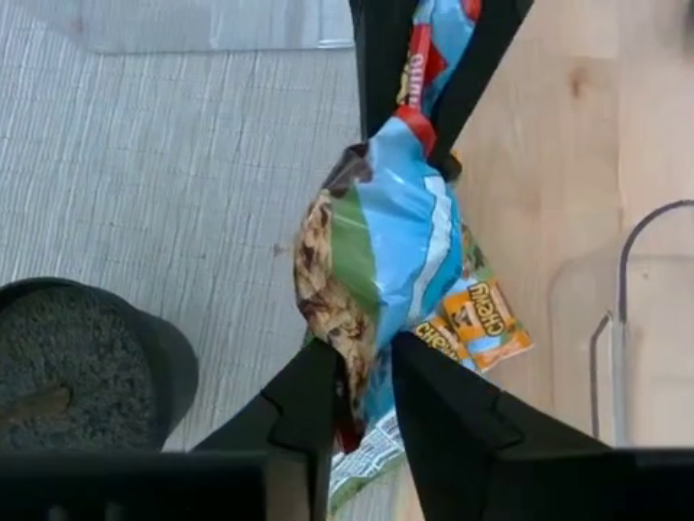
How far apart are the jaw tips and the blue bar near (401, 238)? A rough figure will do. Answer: The gap between the jaw tips and the blue bar near (401, 238) is about 4 cm.
